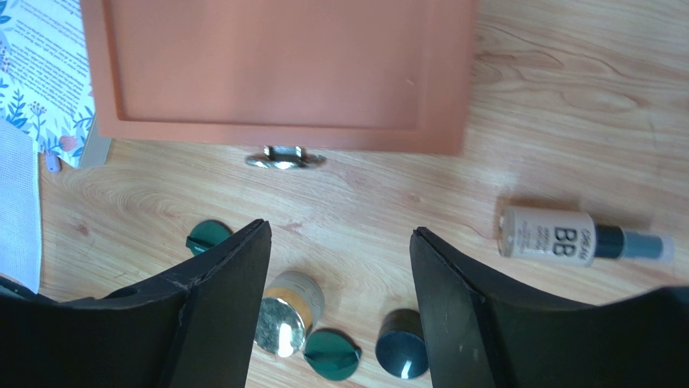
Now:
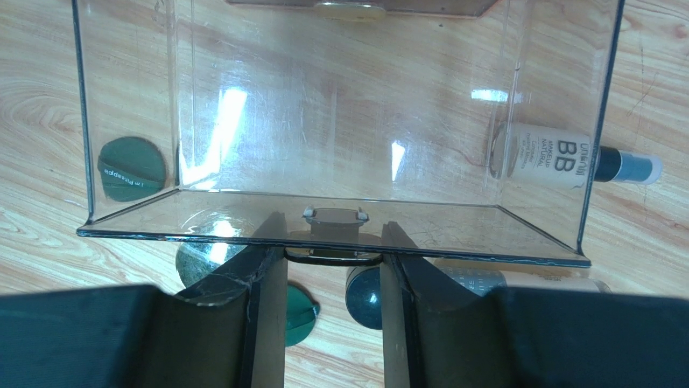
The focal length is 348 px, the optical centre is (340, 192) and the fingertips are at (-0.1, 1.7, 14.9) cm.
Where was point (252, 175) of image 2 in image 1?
[300, 247]
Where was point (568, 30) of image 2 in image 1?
[570, 114]
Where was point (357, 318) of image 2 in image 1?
[387, 369]
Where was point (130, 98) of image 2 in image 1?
[207, 192]
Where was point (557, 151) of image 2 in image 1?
[554, 238]
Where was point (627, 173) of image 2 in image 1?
[636, 251]
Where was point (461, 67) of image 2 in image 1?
[466, 155]
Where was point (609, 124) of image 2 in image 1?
[624, 198]
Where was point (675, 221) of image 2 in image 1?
out of view
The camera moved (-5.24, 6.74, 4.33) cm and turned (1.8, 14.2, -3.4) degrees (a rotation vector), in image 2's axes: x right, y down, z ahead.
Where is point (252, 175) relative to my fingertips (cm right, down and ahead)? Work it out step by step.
Match in image 1: (300, 247)
Lens distortion: small
Corrected for the turn = (300, 247) rotated by (-1.8, -14.2, 3.4) degrees = (204, 257)
Parallax in y = 257 - 175 = 82 px
Pixels from centre = 257 - 192 = 65 px
Depth = (focal length * move down - pixels from centre * move ahead) / parallax = (348 * 6.74 - 65 * 4.33) / 82 = (2345.52 - 281.45) / 82 = 2064.07 / 82 = 25.2 cm
Right of the camera = (x - centre x) * depth / focal length = (252 - 340) * 25.2 / 348 = -6.4 cm
Down from the camera = (y - centre y) * depth / focal length = (175 - 192) * 25.2 / 348 = -1.2 cm
Offset = (right, down, depth) - fingertips = (-6.4, -1.2, 25.2) - (-0.1, 1.7, 14.9) = (-6.3, -2.9, 10.3) cm
Between the fingers? no
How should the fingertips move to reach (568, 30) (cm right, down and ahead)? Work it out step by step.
Match in image 1: (570, 114)
Lens distortion: small
Corrected for the turn = (570, 114) rotated by (-1.8, -14.2, 3.4) degrees = (464, 144)
Parallax in y = 144 - 30 = 114 px
Pixels from centre = 144 - 192 = -48 px
Depth = (focal length * move down - pixels from centre * move ahead) / parallax = (348 * 6.74 - (-48) * 4.33) / 114 = (2345.52 - (-207.84)) / 114 = 2553.36 / 114 = 22.4 cm
Right of the camera ~ 14.9 cm
Down from the camera ~ -10.6 cm
Offset = (right, down, depth) - fingertips = (14.9, -10.6, 22.4) - (-0.1, 1.7, 14.9) = (15.0, -12.3, 7.5) cm
Between the fingers? no
